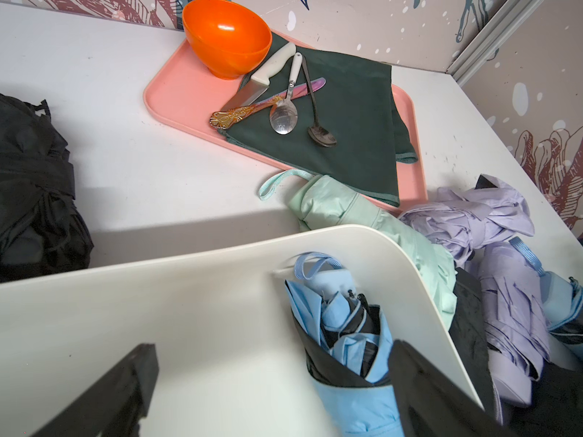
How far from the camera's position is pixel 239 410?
18.2 centimetres

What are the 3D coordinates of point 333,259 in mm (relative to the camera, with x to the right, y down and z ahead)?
(37, 34, 228)

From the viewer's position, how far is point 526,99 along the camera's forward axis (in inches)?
21.53

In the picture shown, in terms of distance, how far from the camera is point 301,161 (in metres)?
0.308

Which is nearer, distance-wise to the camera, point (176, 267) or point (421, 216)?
point (176, 267)

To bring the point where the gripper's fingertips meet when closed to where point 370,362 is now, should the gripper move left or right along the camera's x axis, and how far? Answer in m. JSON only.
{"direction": "right", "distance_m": 0.059}

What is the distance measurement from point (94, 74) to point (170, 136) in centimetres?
12.1

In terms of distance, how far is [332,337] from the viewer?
180mm

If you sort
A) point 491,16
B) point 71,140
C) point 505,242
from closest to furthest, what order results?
point 71,140, point 505,242, point 491,16

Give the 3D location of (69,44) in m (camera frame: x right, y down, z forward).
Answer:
(-0.275, -0.202, 0.279)

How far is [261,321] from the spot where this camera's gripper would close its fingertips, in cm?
12.4

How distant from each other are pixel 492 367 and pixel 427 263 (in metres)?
0.111

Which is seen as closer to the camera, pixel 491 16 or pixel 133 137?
pixel 133 137

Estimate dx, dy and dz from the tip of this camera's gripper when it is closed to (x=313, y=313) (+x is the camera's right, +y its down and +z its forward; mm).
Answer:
(22, 18, 89)

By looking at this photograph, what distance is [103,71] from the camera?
0.279 meters

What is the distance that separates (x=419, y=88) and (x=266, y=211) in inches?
18.29

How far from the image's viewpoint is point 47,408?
0.147m

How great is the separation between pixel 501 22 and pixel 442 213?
561mm

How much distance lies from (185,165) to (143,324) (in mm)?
151

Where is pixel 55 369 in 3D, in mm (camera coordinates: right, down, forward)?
(-159, 96, 156)

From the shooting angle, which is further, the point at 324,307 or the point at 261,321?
the point at 261,321

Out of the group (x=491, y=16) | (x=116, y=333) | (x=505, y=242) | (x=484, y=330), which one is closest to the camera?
(x=116, y=333)

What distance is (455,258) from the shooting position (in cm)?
27.1

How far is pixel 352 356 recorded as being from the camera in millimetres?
168

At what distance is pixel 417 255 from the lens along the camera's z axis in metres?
0.233

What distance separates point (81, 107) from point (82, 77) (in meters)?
0.048

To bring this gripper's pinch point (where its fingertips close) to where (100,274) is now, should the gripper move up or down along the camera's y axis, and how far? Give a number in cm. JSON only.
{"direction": "up", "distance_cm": 1.9}
